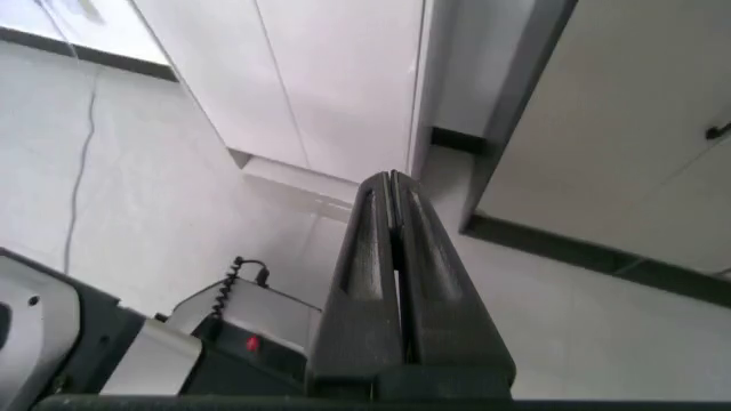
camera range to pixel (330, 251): 1.19 m.
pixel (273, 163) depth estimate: 1.32 m.
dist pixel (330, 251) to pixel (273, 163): 0.39 m.
